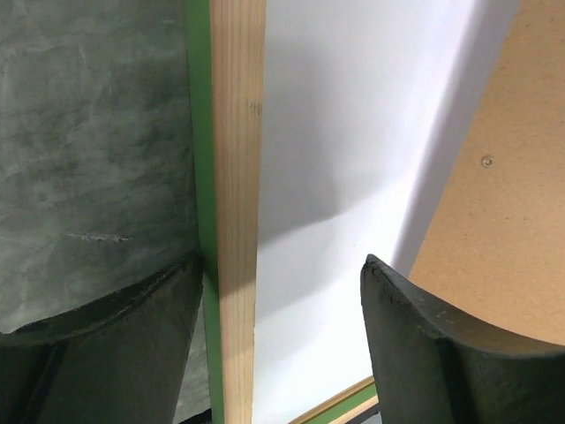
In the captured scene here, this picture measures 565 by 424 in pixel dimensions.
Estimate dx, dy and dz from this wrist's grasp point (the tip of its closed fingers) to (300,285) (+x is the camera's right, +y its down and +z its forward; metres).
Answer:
(0.010, 0.020, 0.047)

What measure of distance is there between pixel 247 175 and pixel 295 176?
3.7cm

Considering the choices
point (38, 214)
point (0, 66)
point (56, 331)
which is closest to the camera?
point (56, 331)

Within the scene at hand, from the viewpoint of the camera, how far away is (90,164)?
0.376 feet

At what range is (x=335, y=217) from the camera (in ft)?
0.60

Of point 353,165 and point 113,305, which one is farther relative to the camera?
point 353,165

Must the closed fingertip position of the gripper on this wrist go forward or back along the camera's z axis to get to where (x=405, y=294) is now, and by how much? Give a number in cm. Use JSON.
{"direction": "back", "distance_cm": 5.2}

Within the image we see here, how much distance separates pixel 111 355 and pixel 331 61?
4.57 inches

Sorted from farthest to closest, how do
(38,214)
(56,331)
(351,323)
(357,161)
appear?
(351,323)
(357,161)
(38,214)
(56,331)

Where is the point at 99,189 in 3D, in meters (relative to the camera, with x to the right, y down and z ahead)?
(-0.057, -0.007, 0.120)

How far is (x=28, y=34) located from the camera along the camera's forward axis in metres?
0.09

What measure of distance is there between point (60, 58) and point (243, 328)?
0.12 m

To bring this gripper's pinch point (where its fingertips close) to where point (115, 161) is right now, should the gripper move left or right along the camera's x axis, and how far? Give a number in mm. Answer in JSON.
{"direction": "left", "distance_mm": 50}

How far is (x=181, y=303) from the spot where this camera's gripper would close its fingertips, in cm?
4.3

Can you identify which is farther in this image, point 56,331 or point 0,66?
point 0,66

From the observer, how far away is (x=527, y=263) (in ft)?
0.54

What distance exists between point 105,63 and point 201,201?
51mm

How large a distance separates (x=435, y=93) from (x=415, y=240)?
0.283 ft

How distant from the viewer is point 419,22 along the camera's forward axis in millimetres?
149

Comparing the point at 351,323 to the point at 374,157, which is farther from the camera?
the point at 351,323

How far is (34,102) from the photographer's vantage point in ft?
0.33

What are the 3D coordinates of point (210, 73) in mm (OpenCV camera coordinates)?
(-19, -37, 104)

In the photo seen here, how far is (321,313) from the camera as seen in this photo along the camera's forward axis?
217 mm

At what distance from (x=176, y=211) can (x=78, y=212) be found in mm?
31

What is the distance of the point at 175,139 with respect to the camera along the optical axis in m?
0.12

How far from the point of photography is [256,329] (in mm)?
194

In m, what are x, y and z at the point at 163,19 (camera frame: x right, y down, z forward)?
(-0.032, -0.053, 0.105)
